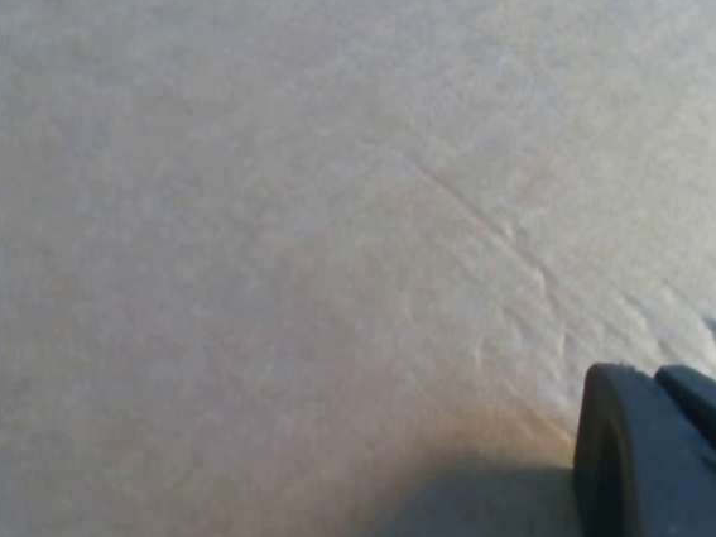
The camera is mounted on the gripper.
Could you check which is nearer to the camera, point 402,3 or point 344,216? Point 344,216 sits closer.
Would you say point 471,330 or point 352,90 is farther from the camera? Point 352,90 is farther.
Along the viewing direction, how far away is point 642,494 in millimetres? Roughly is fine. 81 millimetres from the camera.
